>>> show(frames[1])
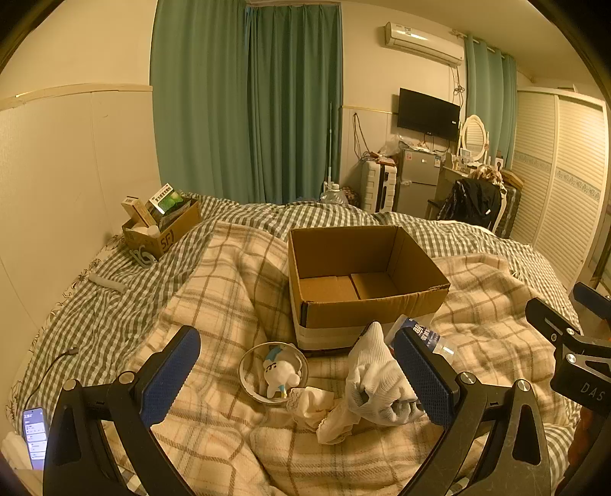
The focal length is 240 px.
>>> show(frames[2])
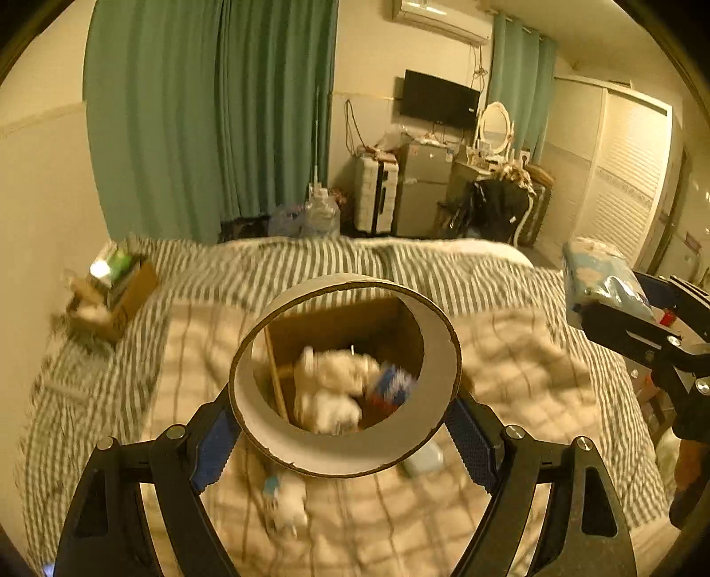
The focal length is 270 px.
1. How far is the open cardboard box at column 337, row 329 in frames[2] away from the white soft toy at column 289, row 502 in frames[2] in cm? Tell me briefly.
Straight line: 24.9 cm.
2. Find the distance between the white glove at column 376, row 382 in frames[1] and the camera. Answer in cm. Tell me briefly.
Maybe 17.6 cm.
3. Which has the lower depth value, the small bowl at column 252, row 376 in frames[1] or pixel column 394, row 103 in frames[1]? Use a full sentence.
Pretty sure it's the small bowl at column 252, row 376 in frames[1].
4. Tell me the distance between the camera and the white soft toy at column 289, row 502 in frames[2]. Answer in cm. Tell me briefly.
About 23.6 cm.
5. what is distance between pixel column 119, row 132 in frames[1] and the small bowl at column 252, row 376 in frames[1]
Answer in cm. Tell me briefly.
Close to 81.7 cm.
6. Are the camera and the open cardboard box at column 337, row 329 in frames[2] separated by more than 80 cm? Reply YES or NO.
NO
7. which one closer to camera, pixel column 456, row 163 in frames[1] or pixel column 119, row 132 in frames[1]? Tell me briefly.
Pixel column 119, row 132 in frames[1] is closer.
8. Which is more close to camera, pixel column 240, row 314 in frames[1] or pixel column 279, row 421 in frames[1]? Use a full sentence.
It looks like pixel column 279, row 421 in frames[1] is nearer.
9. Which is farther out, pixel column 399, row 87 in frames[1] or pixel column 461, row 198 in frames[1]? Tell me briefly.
I'd go with pixel column 399, row 87 in frames[1].
